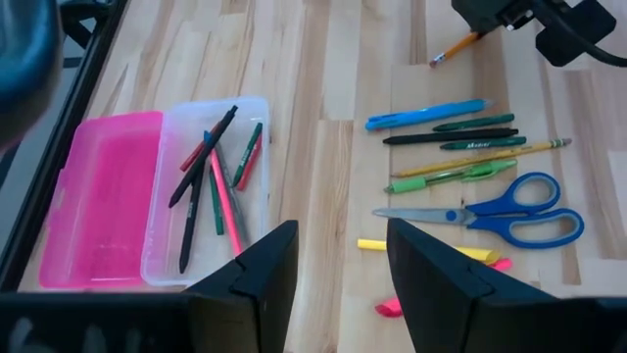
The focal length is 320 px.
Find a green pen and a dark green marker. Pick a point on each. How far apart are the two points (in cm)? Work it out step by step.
Green pen: pixel (484, 171), depth ≈ 33.4 cm
Dark green marker: pixel (512, 141), depth ≈ 34.2 cm
Gap across the image ≈ 4.8 cm
Depth gap = 34.2 - 33.4 = 0.8 cm
Distance = √(gap across the image² + depth gap²) = √(4.8² + 0.8²) = 4.9 cm
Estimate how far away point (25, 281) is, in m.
0.39
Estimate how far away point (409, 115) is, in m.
0.37
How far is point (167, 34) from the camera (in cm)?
49.7
